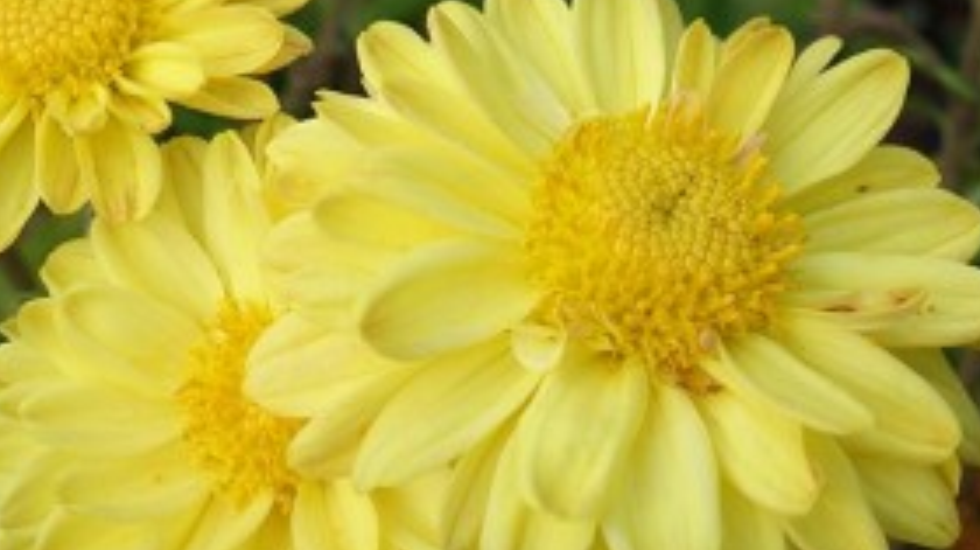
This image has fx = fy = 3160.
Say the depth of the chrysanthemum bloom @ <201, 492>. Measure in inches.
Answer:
The depth is 9.1 in.
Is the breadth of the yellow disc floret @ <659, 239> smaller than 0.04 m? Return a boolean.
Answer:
True
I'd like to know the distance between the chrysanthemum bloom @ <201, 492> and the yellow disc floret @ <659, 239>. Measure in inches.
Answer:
That's roughly 1.5 in.
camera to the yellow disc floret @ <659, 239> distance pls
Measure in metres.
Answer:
Roughly 0.227 m from the viewpoint.
